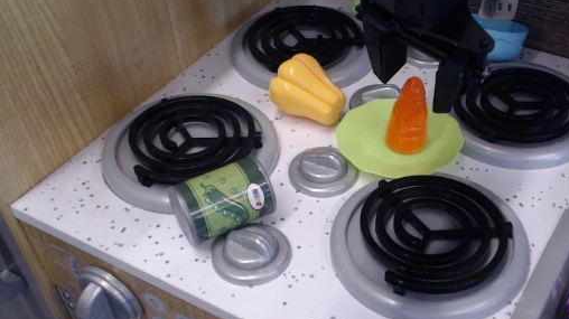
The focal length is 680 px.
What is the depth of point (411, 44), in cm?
44.1
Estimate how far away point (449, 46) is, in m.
0.428
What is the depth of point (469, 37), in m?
0.406
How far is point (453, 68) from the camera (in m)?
0.416
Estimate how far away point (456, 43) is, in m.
0.406
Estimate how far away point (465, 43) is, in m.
0.404
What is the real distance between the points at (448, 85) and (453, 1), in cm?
5.1
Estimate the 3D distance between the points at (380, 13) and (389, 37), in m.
0.020
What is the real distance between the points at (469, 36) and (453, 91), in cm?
3.9
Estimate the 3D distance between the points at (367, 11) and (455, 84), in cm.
7.6
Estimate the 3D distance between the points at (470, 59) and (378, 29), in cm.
6.4
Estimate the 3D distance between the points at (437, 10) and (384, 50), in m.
0.065
